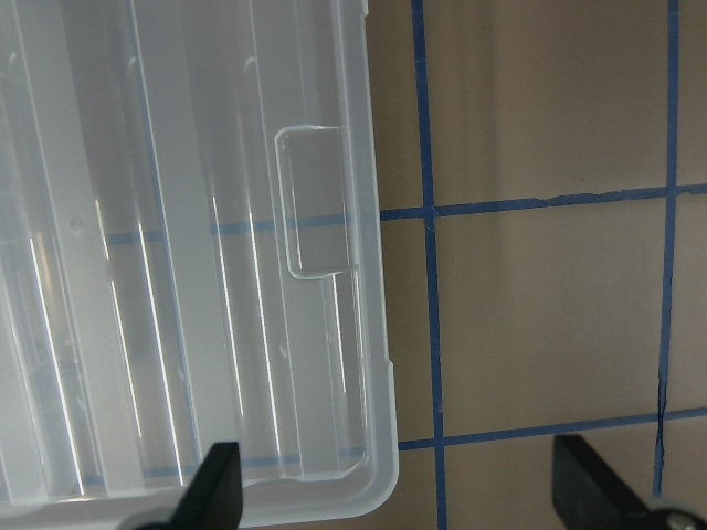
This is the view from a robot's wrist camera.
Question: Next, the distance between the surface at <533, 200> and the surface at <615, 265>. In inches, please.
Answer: 4.3 in.

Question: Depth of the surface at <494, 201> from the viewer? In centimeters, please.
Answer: 48.6 cm.

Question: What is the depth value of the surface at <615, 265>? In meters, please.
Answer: 0.507 m.

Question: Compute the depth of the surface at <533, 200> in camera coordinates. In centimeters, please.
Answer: 48.8 cm.

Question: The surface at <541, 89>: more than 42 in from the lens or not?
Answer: Nope.

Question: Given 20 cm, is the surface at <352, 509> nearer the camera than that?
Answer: Nope.

